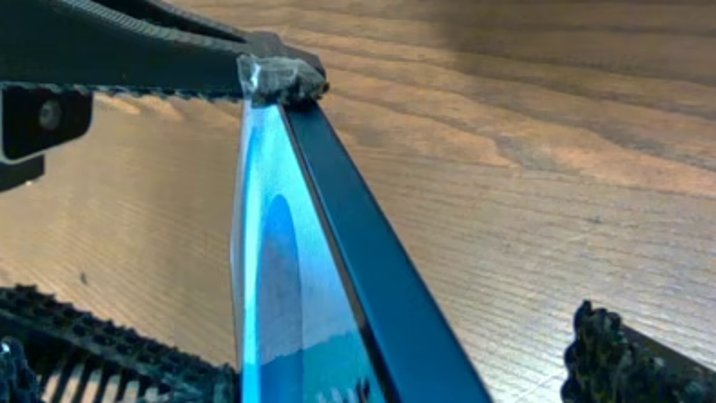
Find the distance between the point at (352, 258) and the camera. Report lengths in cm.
6.4cm
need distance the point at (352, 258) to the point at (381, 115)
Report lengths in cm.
25.6cm
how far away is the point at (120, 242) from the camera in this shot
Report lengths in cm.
45.3cm
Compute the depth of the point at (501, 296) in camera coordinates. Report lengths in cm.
26.7cm
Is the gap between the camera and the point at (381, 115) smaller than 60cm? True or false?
true
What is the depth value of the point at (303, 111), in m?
0.095m
